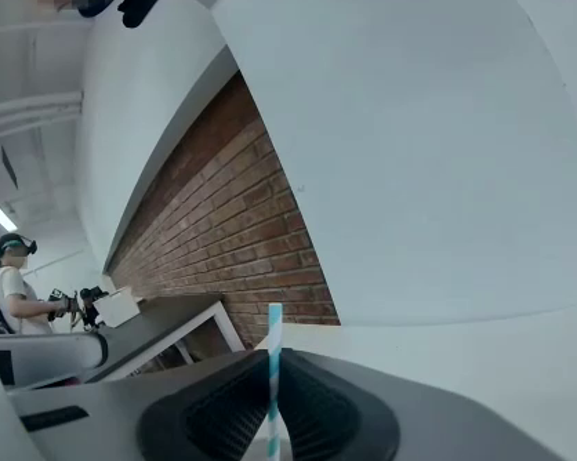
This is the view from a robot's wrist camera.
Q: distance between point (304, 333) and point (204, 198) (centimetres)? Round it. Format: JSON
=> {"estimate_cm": 64}
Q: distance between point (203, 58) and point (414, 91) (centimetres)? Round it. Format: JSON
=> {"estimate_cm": 50}
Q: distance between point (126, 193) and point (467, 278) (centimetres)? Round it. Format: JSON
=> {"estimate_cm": 137}
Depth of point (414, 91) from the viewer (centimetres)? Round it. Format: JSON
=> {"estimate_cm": 21}
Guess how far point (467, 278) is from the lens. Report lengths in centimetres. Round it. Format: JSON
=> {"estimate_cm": 23}
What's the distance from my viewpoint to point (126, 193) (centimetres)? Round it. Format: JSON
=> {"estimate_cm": 96}
